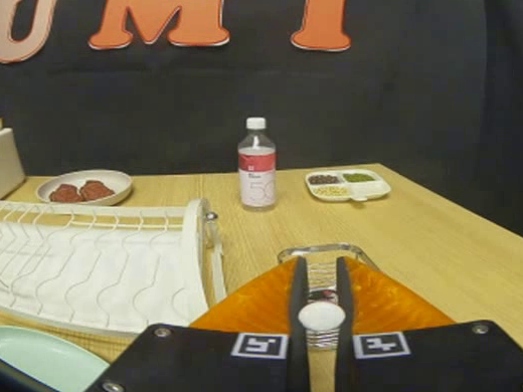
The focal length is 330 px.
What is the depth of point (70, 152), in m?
0.672
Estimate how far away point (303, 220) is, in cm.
52.1
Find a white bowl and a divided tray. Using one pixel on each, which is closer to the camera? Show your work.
White bowl: pixel (83, 187), depth: about 55.5 cm
Divided tray: pixel (347, 185), depth: about 64.2 cm
Compare the depths: 55.5 < 64.2
Closer to the camera: white bowl
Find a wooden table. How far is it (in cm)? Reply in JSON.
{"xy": [463, 244], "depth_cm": 42.7}
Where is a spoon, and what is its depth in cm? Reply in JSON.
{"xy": [322, 318], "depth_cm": 9.0}
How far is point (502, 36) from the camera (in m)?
0.817
